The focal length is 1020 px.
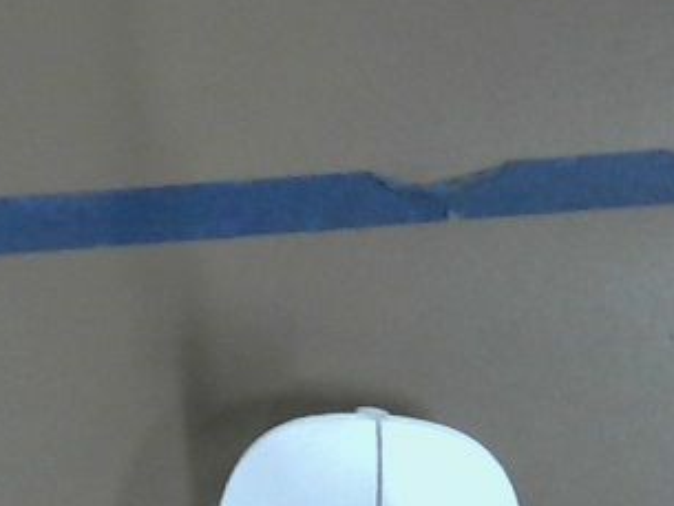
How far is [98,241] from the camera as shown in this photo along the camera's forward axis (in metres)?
0.173

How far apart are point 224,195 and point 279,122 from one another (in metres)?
0.016

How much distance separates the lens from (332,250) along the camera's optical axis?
180 millimetres

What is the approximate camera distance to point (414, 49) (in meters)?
0.176

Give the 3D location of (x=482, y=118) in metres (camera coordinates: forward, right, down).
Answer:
(0.180, 0.025, -0.023)

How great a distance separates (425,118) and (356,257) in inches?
1.05

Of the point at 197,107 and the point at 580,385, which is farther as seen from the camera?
the point at 580,385

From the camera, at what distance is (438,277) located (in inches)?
7.24

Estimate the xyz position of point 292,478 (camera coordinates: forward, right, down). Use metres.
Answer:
(0.169, -0.007, 0.038)

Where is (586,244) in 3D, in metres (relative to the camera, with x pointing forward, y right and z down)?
(0.187, 0.044, -0.001)

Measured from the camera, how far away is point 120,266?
0.174 m

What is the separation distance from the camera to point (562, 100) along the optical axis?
182mm

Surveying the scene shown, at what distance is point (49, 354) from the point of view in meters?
0.175

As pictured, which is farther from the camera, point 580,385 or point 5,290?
point 580,385

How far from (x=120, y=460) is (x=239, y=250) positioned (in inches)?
1.73

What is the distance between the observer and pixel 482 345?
18.8 centimetres

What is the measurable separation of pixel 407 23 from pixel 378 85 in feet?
0.037

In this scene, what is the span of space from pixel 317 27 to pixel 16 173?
56 millimetres

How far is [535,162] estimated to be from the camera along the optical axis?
0.183 m
